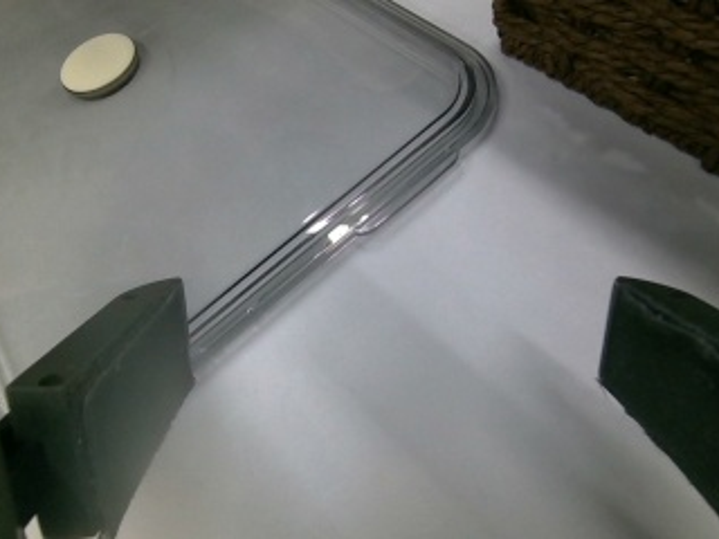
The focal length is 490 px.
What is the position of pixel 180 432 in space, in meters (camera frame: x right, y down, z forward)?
(-0.049, 0.045, 0.134)

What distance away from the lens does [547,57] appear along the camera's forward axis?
15.8cm

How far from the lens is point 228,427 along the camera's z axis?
132 millimetres

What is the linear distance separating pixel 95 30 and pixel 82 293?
14.4 cm

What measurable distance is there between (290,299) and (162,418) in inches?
2.63

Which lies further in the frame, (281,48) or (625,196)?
(281,48)

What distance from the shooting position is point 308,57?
0.626ft

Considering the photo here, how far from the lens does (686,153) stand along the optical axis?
0.464ft

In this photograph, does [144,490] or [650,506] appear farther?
[144,490]

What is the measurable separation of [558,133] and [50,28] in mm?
245

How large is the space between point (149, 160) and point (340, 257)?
90mm

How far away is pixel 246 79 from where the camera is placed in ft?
0.631

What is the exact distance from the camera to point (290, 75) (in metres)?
0.189

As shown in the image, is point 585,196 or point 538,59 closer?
point 585,196

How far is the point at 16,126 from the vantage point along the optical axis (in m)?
0.209

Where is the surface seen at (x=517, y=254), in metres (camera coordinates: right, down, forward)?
(0.045, -0.004, 0.138)

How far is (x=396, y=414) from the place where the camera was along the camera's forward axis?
125mm
